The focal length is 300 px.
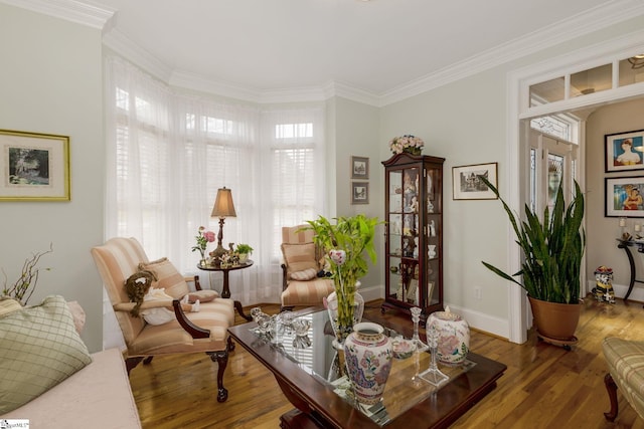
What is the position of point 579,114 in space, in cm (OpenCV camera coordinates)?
(344, -134, 405)

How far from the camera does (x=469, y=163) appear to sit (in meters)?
3.25

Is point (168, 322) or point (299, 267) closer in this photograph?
point (168, 322)

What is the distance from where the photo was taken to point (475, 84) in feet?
10.5

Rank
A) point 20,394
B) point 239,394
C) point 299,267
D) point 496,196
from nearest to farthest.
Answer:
point 20,394, point 239,394, point 496,196, point 299,267

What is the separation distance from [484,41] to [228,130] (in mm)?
2881

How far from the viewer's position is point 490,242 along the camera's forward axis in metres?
3.10

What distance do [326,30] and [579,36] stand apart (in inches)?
82.6

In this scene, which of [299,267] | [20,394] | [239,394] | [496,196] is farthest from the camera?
[299,267]

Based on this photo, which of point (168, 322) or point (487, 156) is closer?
point (168, 322)

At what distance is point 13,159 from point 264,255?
8.24 ft

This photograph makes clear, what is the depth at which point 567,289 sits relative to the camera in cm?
262

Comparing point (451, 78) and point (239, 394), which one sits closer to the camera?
point (239, 394)

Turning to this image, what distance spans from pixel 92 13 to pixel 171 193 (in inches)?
64.8

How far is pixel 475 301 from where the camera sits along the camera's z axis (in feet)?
10.7

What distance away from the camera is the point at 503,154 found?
117 inches

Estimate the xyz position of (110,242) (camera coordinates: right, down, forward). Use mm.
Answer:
(-1576, 210, 2256)

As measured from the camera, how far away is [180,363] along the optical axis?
8.34 feet

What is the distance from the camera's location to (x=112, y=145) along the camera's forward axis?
2.70 meters

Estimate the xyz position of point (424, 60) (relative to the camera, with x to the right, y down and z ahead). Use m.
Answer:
(1.08, -1.62, 3.20)

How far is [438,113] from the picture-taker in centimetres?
353

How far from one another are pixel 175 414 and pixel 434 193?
3.11m

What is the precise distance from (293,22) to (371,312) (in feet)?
10.3
